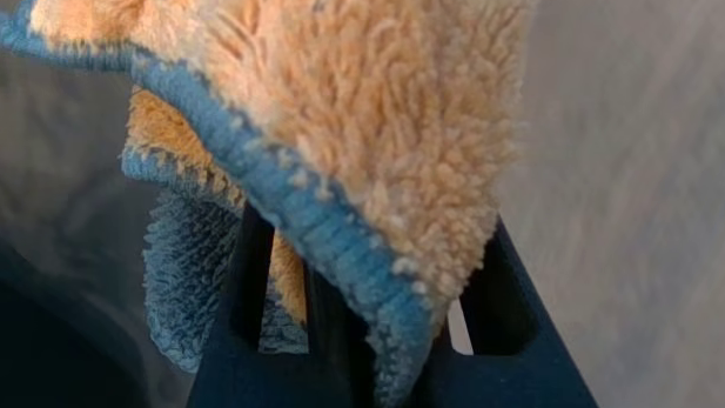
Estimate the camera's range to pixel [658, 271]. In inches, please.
The camera is 18.7 in from pixel [658, 271].
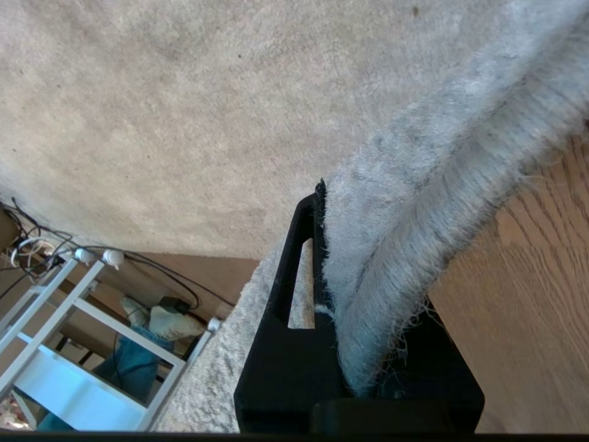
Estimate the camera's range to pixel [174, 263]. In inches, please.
The camera is 35.6 in from pixel [174, 263].
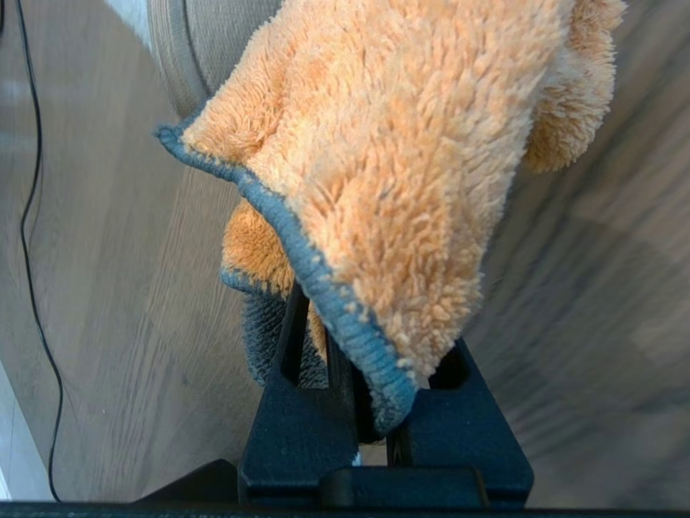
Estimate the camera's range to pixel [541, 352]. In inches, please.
The camera is 10.0 in from pixel [541, 352].
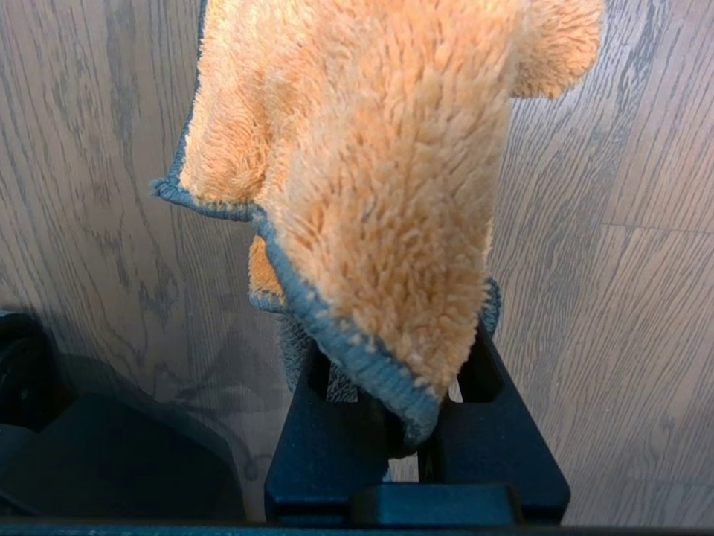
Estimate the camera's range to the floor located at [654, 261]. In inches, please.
The camera is 17.1 in from the floor located at [654, 261].
